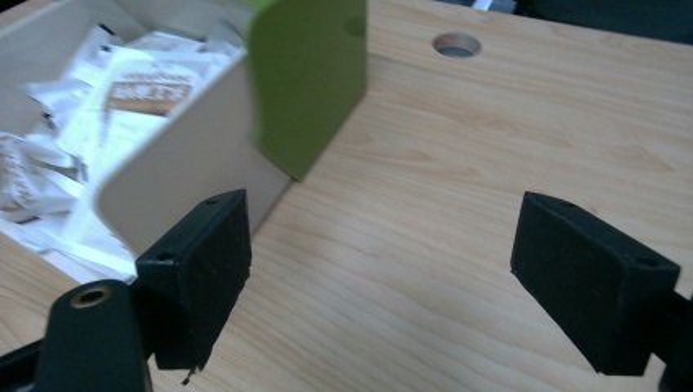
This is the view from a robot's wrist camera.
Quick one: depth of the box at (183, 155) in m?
0.153
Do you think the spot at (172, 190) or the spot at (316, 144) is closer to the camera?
spot at (172, 190)
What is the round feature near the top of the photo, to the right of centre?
It is a round hole in the wooden surface.
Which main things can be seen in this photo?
Wooden table, open box, white packets, black gripper fingers
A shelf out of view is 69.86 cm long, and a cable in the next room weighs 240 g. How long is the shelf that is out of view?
The shelf is 69.86 cm long.
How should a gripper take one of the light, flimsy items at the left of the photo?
Pinch it gently by an edge and lift slowly so it doesn't tear.
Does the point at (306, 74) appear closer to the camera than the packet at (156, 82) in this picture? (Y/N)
N.
